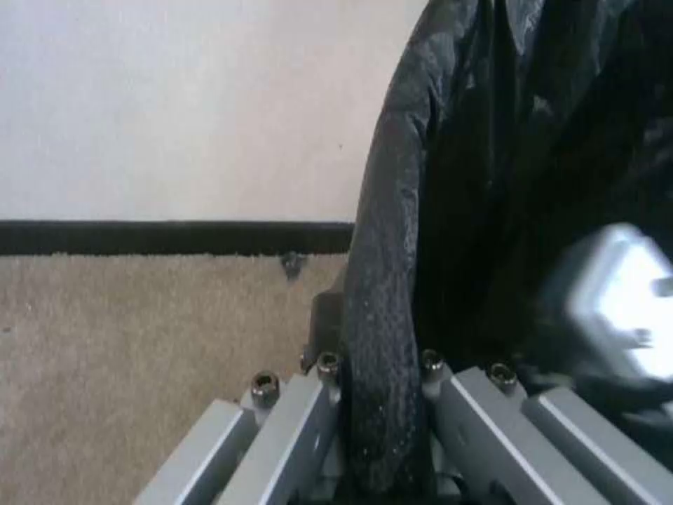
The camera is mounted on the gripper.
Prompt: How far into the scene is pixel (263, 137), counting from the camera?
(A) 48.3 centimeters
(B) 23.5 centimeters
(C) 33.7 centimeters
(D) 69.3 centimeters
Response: A

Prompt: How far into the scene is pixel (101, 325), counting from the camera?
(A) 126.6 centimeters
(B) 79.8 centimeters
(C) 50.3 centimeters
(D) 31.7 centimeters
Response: C

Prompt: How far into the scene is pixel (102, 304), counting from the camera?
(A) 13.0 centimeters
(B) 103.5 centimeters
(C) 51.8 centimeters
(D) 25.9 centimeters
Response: C

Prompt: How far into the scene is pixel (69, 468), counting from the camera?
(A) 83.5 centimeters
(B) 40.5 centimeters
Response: B

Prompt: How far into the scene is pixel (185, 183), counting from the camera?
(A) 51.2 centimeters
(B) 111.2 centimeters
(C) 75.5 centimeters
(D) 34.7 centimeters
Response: A

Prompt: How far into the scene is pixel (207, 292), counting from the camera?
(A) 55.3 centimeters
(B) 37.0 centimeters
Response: A

